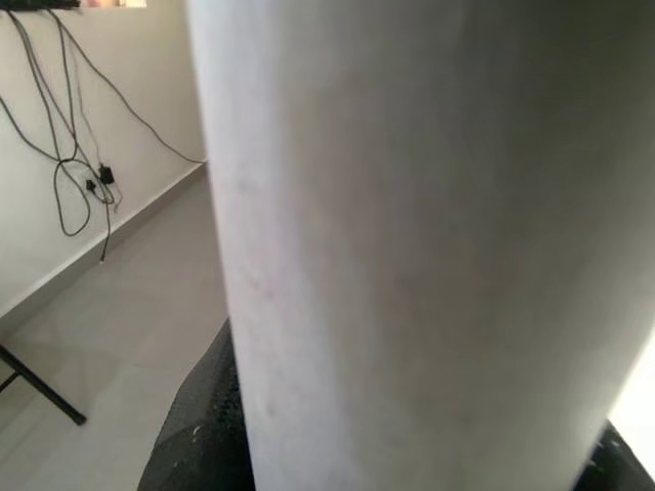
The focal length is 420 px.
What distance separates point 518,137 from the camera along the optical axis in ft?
0.170

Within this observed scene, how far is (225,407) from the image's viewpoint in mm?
67

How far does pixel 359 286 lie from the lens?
0.184 feet

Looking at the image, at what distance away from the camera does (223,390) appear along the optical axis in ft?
0.228

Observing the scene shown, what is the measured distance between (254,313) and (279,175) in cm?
2.3

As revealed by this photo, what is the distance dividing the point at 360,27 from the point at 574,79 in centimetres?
2.7

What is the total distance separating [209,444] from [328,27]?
0.061 m

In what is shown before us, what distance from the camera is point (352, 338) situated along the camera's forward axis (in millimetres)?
58

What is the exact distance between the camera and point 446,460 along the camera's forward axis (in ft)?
0.201

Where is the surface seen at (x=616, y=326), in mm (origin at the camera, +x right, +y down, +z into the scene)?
(39, 12, 56)

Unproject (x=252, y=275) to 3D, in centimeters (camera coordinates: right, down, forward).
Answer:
(-1.1, 0.5, 6.3)

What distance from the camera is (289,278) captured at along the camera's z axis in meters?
0.059

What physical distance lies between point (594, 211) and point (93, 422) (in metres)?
1.127

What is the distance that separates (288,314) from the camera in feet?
0.198

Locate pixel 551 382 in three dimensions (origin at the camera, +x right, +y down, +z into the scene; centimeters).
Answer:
(3.1, 1.9, 5.7)

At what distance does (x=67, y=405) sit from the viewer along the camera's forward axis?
925mm
